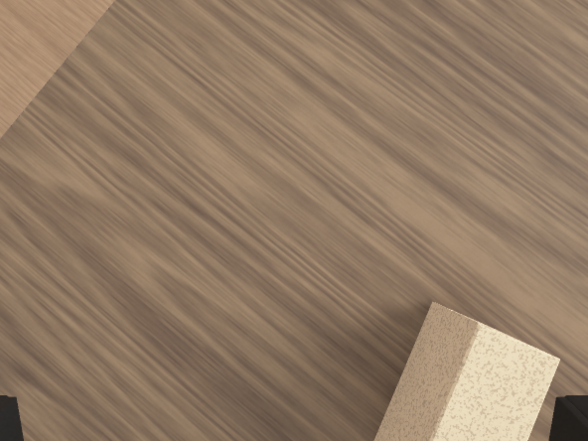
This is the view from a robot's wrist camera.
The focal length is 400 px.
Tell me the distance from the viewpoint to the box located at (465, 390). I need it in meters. Roughly 0.143 meters.
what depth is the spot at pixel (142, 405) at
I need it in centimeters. Its depth is about 19.8 centimeters.
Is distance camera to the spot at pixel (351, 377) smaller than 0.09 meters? No.
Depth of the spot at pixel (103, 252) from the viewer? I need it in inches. Looks like 8.0 inches.
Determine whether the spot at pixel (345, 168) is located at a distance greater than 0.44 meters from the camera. No.
